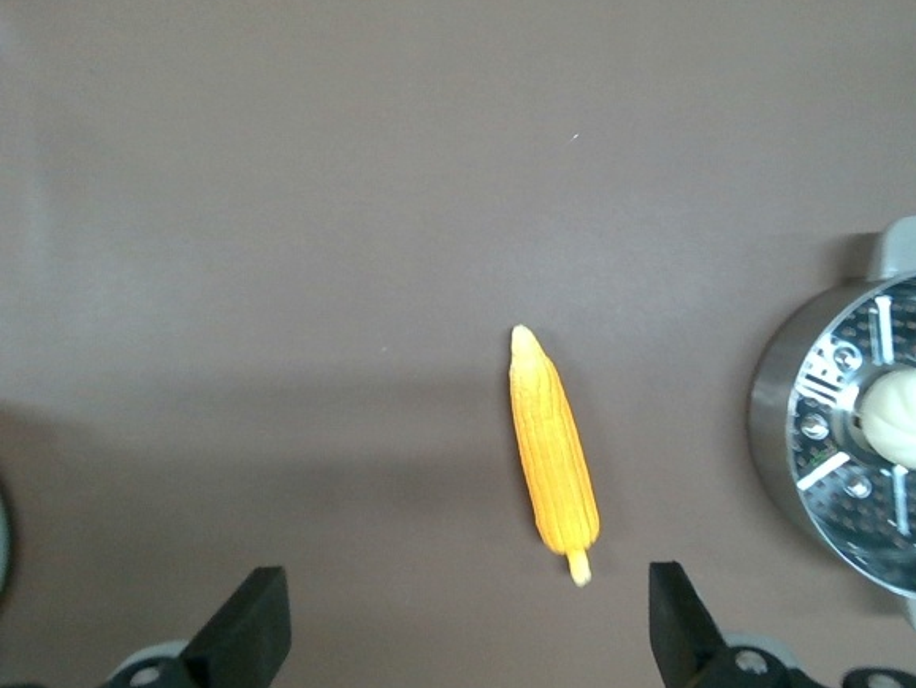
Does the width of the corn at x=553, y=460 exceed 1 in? Yep
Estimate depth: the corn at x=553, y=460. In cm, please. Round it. 47 cm or so.
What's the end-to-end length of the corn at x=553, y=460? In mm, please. 214 mm end to end.
